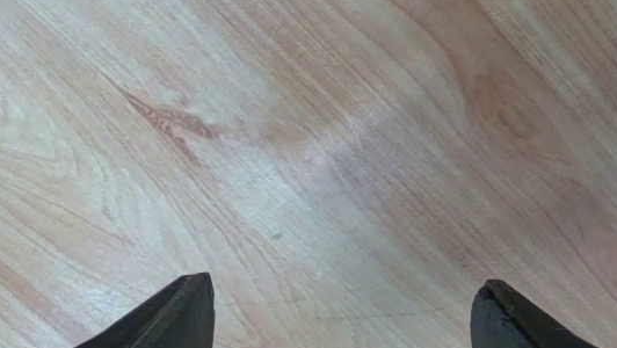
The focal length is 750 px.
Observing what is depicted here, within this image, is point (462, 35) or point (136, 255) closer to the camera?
point (462, 35)

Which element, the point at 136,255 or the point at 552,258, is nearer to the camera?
the point at 552,258

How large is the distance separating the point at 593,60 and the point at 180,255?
0.368 feet

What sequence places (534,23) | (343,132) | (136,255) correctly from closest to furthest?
(534,23)
(343,132)
(136,255)

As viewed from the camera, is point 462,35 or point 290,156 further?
point 290,156

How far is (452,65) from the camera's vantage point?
6.24 inches

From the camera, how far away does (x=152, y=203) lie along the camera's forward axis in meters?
0.19

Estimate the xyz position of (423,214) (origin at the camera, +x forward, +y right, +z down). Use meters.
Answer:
(0.178, 0.028, 0.010)

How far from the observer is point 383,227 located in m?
0.18

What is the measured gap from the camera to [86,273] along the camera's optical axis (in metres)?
0.21

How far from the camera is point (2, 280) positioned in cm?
21.4

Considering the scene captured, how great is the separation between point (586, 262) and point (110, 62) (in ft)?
0.40

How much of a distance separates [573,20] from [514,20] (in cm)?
1.2

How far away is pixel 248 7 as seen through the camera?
0.528 ft

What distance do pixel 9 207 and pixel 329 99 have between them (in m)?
0.09

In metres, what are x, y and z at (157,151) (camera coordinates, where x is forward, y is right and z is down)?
(0.183, -0.036, -0.005)

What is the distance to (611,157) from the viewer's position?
0.16 meters

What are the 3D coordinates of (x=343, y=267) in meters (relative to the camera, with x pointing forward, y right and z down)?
(0.189, 0.009, 0.024)

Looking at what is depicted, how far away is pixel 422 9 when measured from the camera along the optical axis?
154mm

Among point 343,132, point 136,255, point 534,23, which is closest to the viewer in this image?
point 534,23

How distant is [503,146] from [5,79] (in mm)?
118

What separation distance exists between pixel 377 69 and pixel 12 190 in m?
0.10

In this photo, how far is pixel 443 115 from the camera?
164 mm
